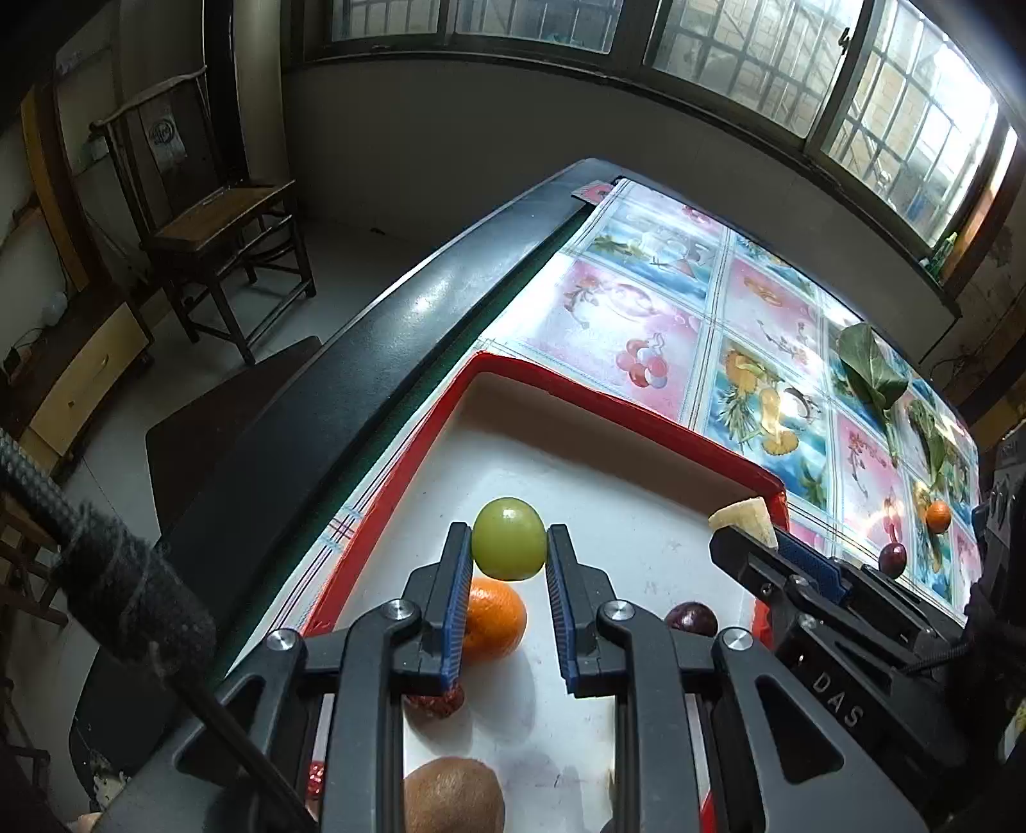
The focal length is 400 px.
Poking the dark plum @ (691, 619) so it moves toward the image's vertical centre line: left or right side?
Right
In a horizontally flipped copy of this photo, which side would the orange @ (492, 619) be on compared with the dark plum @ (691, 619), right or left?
Right
